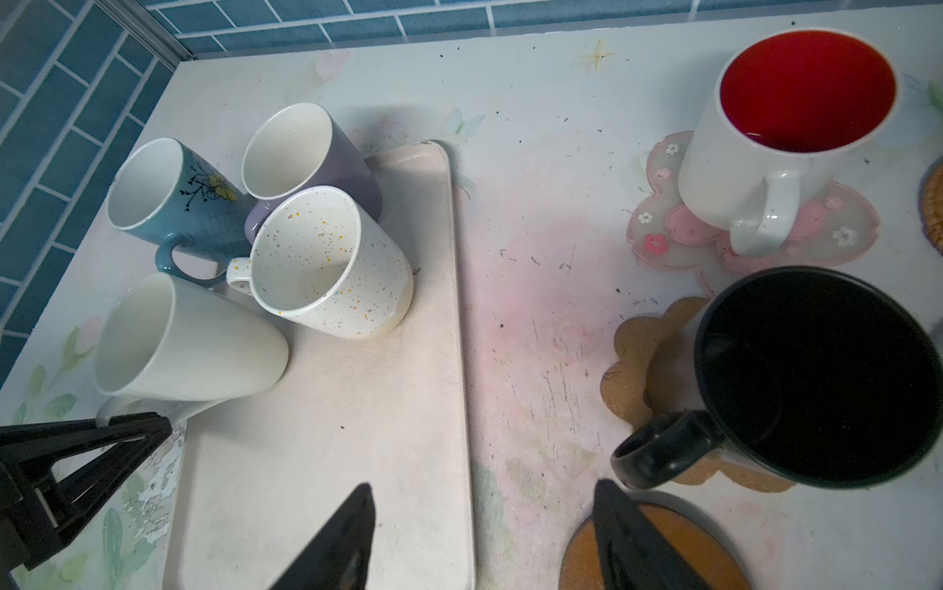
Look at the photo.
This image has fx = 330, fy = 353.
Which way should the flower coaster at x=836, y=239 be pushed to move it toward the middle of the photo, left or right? Left.
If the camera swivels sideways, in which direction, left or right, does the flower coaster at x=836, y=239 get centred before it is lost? Right.
